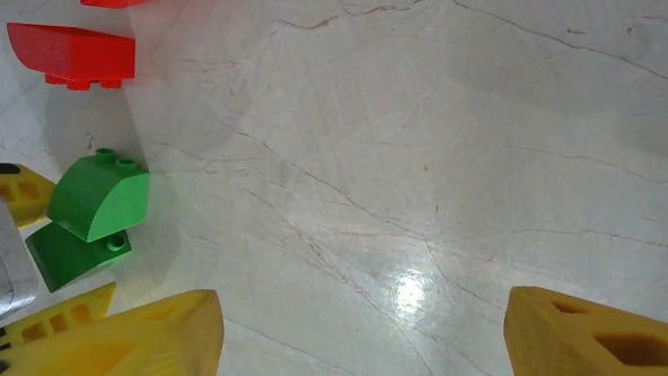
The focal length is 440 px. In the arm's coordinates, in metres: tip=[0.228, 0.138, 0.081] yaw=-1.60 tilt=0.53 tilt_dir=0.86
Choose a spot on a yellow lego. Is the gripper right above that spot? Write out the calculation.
Yellow lego: pixel (26, 190)
Spot straight below the gripper: (446, 219)
Gap right in the picture ≈ -0.208 m
Gap up in the picture ≈ -0.003 m
Picture right, in the arm's axes = (cos(yaw), sin(yaw)) = (cos(-1.60), sin(-1.60)) = (-0.029, -1.000)
Picture up, in the arm's axes = (-sin(yaw), cos(yaw)) = (1.000, -0.029)
Move = gap right * picture right + gap up * picture up = -0.208 * (-0.029, -1.000) + (-0.003) * (1.000, -0.029) = (0.003, 0.208) m
New position = tip + move = (0.228, 0.138) + (0.003, 0.208) = (0.231, 0.346) m
Length of the move = sqrt(0.003^2 + 0.208^2) = 0.208 m
Lined up (within 0.02 m)? 0.208 >= 0.02, so no
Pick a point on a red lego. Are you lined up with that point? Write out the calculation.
Red lego: pixel (73, 57)
Spot straight below the gripper: (446, 219)
Gap right in the picture ≈ -0.155 m
Gap up in the picture ≈ 0.061 m
Picture right, in the arm's axes = (cos(yaw), sin(yaw)) = (cos(-1.60), sin(-1.60)) = (-0.029, -1.000)
Picture up, in the arm's axes = (-sin(yaw), cos(yaw)) = (1.000, -0.029)
Move = gap right * picture right + gap up * picture up = -0.155 * (-0.029, -1.000) + 0.061 * (1.000, -0.029) = (0.065, 0.153) m
New position = tip + move = (0.228, 0.138) + (0.065, 0.153) = (0.293, 0.291) m
Length of the move = sqrt(0.065^2 + 0.153^2) = 0.166 m
Lined up (within 0.02 m)? 0.166 >= 0.02, so no
